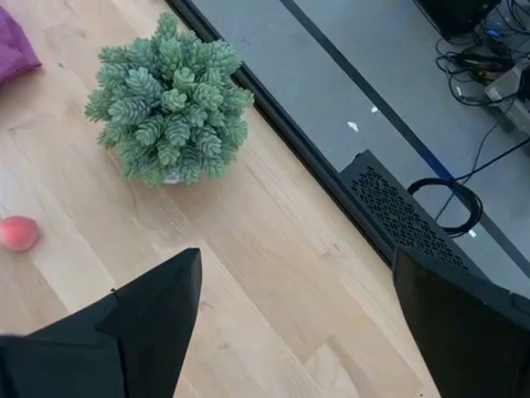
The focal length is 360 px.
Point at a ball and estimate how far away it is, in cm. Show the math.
Pixel: (16, 228)
Opposite edges: (16, 216), (16, 251)
Apparent span = 251 - 216 = 35 px
True span ≈ 3.2 cm
Depth = focal length × true span / apparent span = 360 × 3.2 / 35 = 32.9 cm
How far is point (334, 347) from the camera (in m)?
0.395
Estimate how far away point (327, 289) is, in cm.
41.8
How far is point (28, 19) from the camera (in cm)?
43.7
